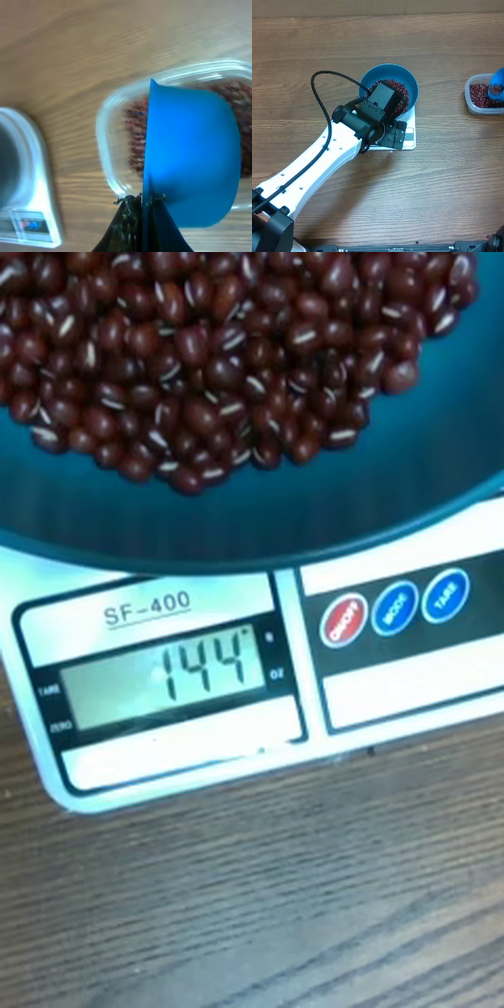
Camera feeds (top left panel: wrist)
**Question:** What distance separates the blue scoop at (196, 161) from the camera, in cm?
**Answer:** 10.0 centimetres

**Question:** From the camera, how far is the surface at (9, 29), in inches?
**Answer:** 14.6 inches

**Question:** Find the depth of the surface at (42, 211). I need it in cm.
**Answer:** 34.9 centimetres

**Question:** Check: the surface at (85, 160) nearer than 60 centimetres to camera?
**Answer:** Yes

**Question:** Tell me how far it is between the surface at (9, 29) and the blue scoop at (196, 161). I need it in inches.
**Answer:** 15.0 inches

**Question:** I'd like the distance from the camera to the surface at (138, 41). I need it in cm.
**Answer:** 27.1 centimetres

